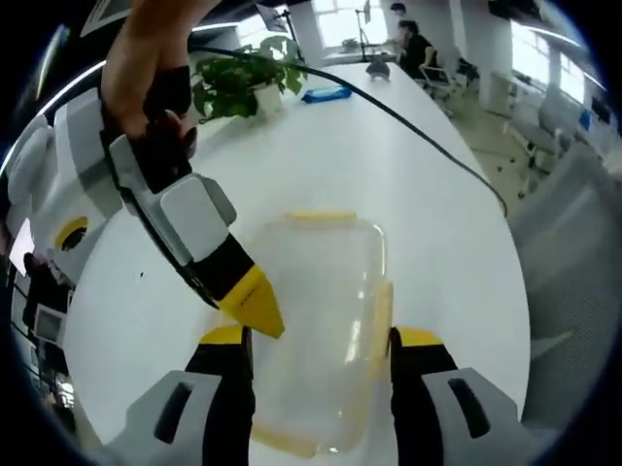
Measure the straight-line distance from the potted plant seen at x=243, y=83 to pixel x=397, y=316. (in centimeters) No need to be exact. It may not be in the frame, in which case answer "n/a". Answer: 61
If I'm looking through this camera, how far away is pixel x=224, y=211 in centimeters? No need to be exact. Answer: 9
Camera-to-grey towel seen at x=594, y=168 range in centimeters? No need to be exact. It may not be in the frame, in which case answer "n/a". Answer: n/a
